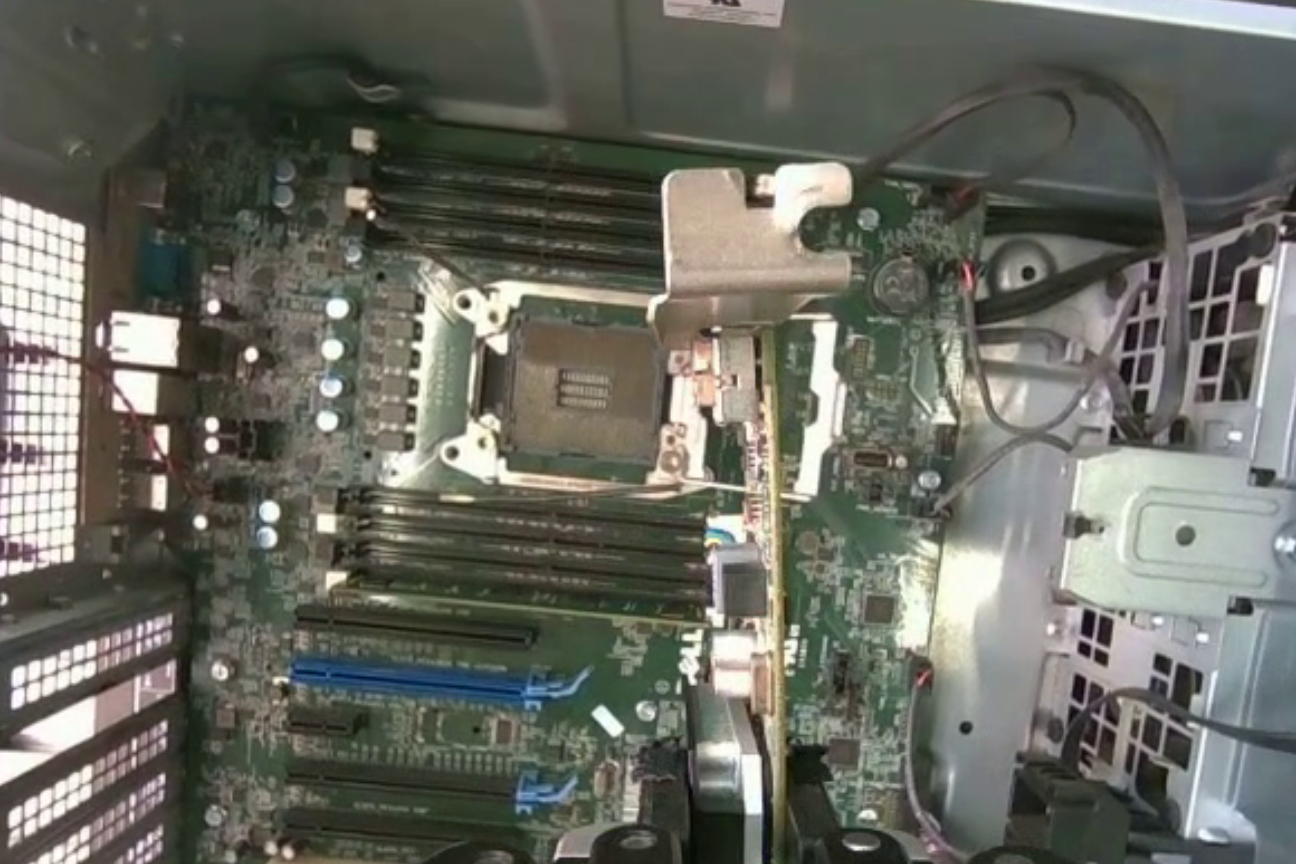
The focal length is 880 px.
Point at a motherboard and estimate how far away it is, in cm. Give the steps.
Pixel: (477, 519)
Endpoints: (181, 505), (935, 570)
Size in the image = √((935 - 181)² + (570 - 505)²) = 757 px
Actual size ≈ 28.7 cm
Distance from the camera = focal length · actual size / size in the image = 880 · 28.7 / 757 = 33.4 cm
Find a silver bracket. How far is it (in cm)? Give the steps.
Pixel: (1171, 534)
Endpoints: (1194, 616), (1212, 456)
Size in the image = √((1212 - 1194)² + (616 - 456)²) = 161 px
Actual size ≈ 4.8 cm
Distance from the camera = focal length · actual size / size in the image = 880 · 4.8 / 161 = 26.2 cm
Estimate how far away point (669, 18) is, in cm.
22.8
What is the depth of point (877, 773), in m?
0.349
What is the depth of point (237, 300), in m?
0.325
